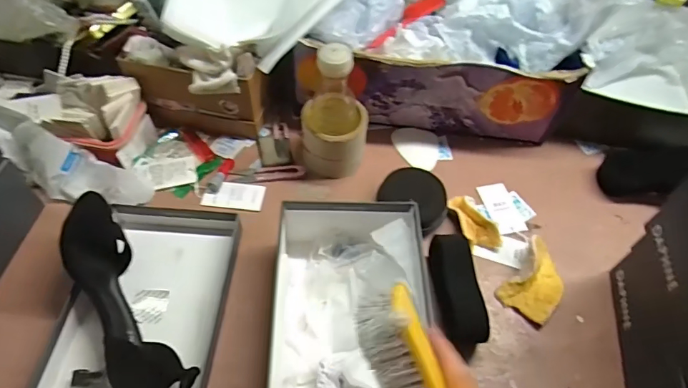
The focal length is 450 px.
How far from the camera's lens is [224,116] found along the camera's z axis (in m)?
0.651

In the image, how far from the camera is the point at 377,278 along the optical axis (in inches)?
21.31

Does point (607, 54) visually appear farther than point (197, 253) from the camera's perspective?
Yes

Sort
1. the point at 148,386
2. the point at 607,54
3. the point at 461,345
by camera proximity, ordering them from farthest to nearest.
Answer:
1. the point at 607,54
2. the point at 461,345
3. the point at 148,386

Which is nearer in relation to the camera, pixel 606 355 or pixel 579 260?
pixel 606 355

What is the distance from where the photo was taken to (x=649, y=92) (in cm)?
73.9

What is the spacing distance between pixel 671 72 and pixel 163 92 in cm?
82.4

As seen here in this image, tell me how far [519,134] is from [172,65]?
509mm

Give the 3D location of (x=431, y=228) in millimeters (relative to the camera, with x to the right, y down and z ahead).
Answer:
(114, 44, 593)

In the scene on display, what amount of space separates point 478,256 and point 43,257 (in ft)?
1.804

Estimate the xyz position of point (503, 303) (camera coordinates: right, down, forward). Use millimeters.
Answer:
(191, 131, 544)

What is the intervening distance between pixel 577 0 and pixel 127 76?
620 mm

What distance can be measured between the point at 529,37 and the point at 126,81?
540mm

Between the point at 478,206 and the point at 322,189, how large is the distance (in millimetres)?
216

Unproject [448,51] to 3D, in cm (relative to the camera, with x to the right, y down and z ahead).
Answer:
(13.9, -18.9, 60.4)

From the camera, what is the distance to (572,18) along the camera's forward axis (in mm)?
621

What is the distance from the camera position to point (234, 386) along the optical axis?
19.13 inches

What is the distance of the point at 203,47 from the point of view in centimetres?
57.5

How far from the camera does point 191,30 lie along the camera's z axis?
577mm

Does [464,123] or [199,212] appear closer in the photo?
[199,212]

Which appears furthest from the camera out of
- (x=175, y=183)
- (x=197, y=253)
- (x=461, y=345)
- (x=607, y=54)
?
(x=607, y=54)

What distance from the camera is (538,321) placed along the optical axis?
0.526 meters

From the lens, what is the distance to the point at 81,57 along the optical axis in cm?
60.5
